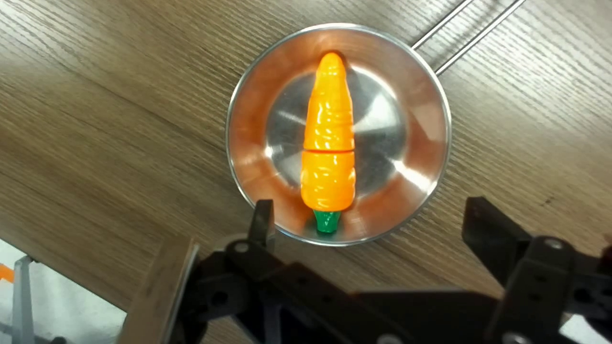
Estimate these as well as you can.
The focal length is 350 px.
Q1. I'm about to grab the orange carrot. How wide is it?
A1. 0.030 m.

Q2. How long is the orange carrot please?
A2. 0.110 m.

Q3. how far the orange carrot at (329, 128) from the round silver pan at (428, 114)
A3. 0.063 m.

